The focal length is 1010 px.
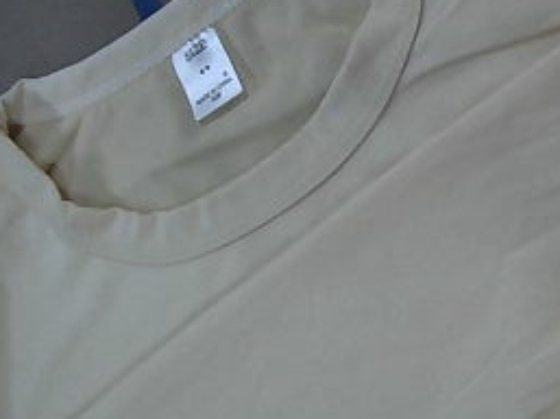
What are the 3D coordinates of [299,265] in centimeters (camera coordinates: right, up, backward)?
(0.7, -1.8, -32.7)

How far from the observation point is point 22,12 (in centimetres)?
38.6

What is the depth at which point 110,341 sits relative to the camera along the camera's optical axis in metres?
0.377

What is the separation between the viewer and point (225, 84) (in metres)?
0.338

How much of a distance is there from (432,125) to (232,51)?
76 mm

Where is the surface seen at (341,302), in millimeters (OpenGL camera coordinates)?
(19, -29, -320)

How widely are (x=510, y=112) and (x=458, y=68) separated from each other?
22 millimetres

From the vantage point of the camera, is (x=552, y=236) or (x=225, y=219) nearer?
(x=552, y=236)

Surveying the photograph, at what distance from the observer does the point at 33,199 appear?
383 mm

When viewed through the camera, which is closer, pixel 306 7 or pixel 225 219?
pixel 306 7

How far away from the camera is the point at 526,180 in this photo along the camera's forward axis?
0.282m

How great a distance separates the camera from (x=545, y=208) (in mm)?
279

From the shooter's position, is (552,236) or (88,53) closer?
(552,236)

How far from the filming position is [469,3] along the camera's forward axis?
0.288 meters

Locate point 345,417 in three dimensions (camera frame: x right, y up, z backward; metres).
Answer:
(0.021, -0.065, -0.320)

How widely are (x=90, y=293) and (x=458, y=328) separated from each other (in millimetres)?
144

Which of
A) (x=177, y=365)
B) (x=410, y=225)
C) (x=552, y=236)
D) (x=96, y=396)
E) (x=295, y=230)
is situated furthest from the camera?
(x=96, y=396)

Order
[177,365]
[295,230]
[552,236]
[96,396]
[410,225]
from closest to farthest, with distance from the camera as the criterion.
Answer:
[552,236]
[410,225]
[295,230]
[177,365]
[96,396]

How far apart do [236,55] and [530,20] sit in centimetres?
10.3

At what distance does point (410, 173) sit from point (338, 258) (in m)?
0.037

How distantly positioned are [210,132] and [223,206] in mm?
25

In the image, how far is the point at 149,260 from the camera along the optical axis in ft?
1.189

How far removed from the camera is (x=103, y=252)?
14.68 inches
